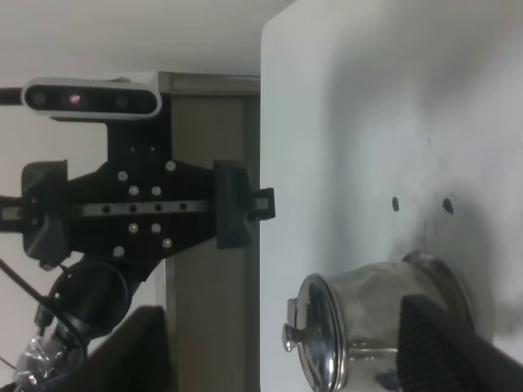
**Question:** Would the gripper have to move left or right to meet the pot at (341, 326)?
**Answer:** Hmm, right.

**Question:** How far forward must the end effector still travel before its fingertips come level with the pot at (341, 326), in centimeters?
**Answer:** The pot at (341, 326) is 15.9 centimeters ahead.

